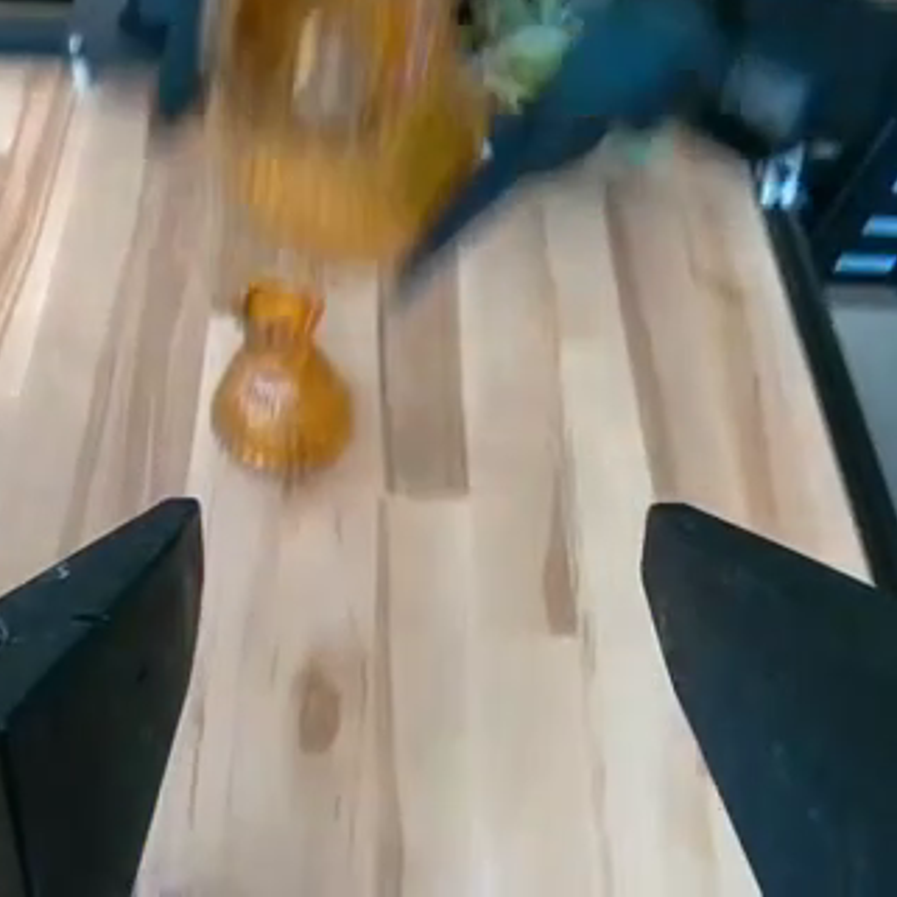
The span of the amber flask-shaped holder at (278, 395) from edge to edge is 2 inches.
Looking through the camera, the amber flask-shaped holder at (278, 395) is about 16 inches away.
